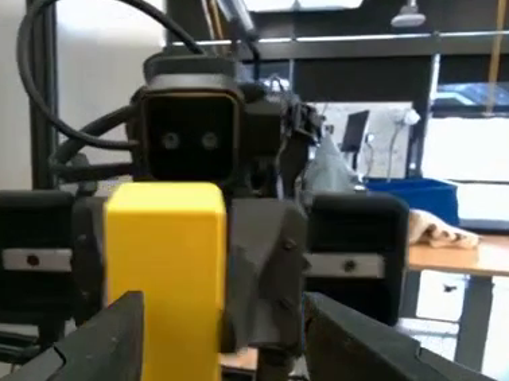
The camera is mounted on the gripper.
Input: I'm the arm. In my wrist camera, how far is the yellow block above or below where I'm pointing?
Output: up 0.020 metres
Input: Could you estimate how far the yellow block is from the camera?
Output: about 0.114 metres
Input: How far should you strafe to line up with the yellow block?
Output: left 0.017 metres
